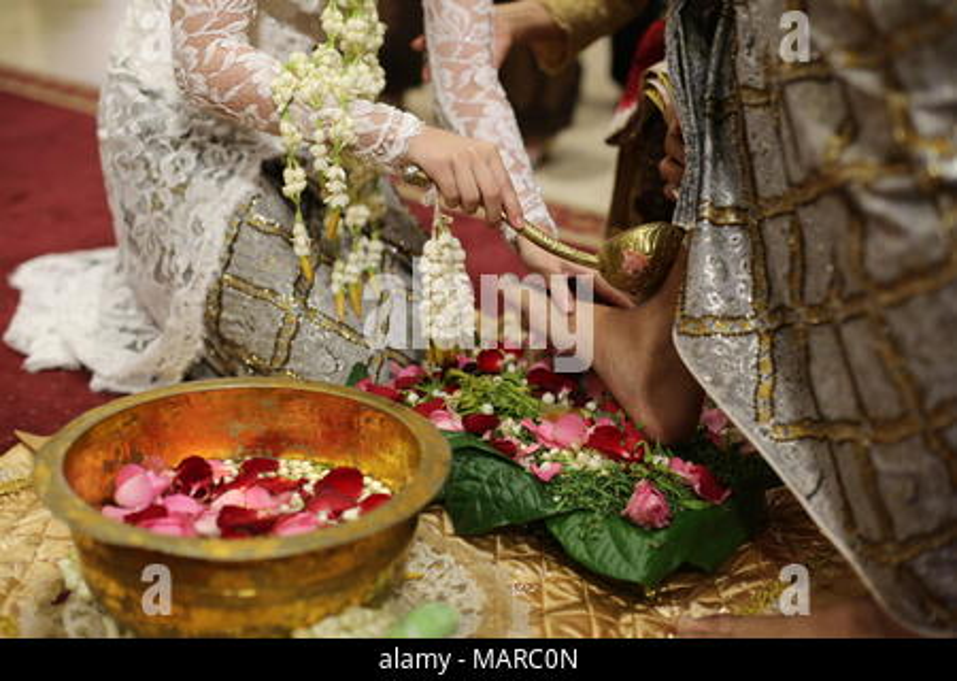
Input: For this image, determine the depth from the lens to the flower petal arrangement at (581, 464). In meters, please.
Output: It's about 1.786 meters away.
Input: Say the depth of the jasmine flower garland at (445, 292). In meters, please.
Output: Approximately 1.901 meters.
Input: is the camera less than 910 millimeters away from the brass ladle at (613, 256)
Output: no
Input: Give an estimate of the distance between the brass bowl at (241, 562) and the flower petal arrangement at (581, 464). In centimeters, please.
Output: They're about 45.5 centimeters apart.
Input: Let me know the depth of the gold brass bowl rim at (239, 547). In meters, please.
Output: The depth is 1.427 meters.
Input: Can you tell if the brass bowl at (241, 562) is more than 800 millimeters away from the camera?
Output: yes
